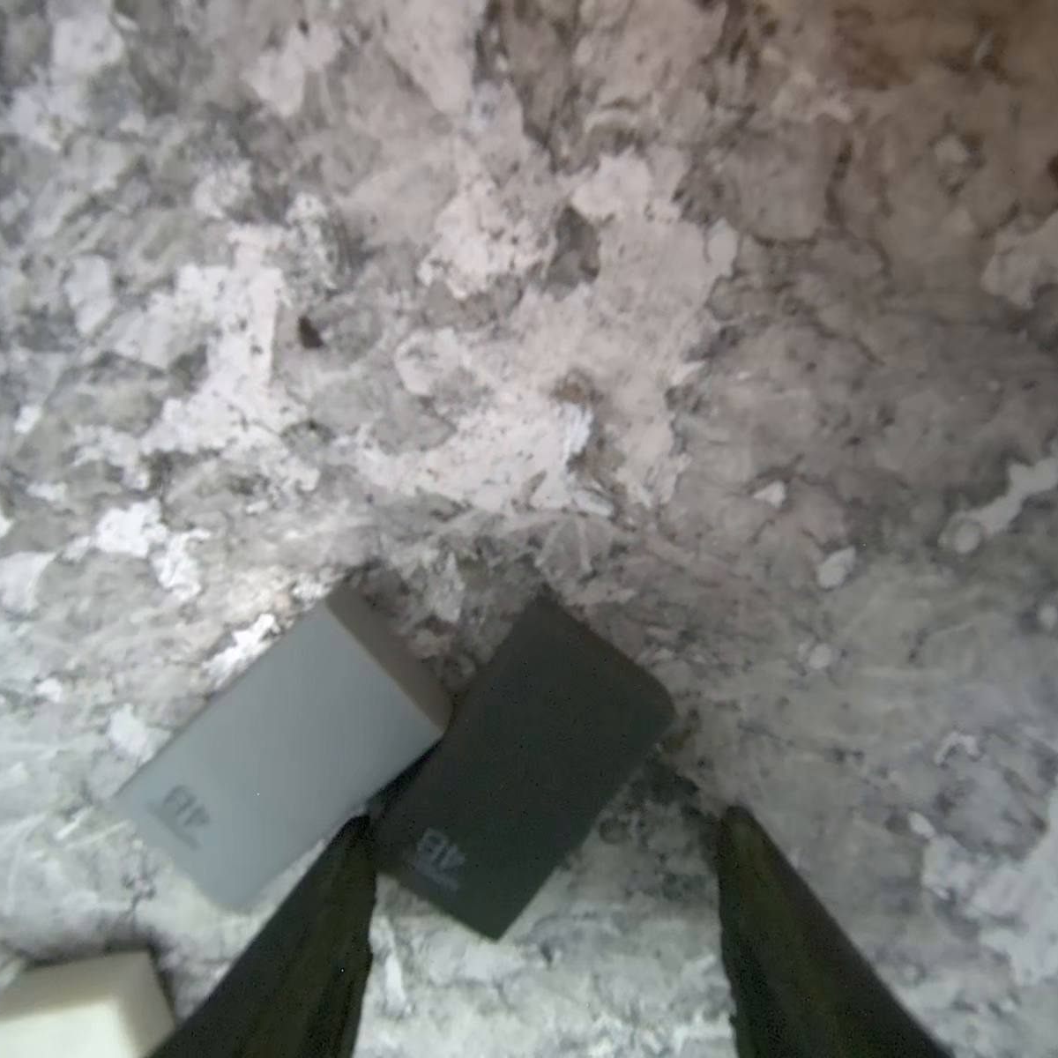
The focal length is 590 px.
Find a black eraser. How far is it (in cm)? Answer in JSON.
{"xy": [562, 718], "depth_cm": 8.4}
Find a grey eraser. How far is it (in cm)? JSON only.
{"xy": [332, 714], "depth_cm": 8.5}
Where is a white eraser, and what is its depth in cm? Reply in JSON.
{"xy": [91, 1008], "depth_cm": 9.4}
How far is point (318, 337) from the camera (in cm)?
8.5
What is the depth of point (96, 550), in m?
0.090
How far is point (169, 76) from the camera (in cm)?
7.9
